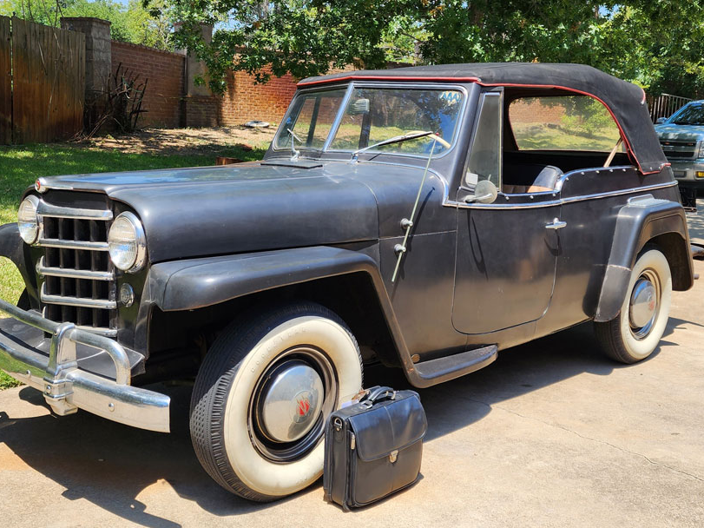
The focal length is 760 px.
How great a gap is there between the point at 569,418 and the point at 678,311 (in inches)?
115

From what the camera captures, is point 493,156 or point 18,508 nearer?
point 18,508

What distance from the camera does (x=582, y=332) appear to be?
599cm

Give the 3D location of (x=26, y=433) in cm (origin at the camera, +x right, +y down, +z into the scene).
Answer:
(-164, 86, 379)

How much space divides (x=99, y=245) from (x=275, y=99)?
1742cm

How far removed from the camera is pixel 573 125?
5.21m

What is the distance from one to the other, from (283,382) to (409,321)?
0.80 metres

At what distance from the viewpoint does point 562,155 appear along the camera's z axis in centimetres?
568

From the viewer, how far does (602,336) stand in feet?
16.4

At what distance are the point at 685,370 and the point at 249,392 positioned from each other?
3358mm

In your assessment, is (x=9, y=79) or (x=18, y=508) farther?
(x=9, y=79)

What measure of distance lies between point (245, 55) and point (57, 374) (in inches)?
408

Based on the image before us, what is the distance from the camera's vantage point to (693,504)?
10.8 feet

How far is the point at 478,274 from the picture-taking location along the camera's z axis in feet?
12.9

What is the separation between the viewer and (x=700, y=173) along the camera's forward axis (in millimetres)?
13544

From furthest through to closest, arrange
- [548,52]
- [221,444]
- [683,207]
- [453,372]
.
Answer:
[548,52] > [683,207] > [453,372] > [221,444]

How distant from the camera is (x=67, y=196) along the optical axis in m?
3.23

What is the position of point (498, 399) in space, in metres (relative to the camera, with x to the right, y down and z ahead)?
(0.86, 0.79, 4.47)

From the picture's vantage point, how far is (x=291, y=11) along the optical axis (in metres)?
12.6

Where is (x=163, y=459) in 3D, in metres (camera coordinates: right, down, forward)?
(-0.89, 0.93, 3.57)

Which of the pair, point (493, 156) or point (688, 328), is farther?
point (688, 328)

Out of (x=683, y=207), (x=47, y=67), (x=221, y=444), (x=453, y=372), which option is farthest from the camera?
(x=47, y=67)

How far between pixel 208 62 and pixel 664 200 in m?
9.00
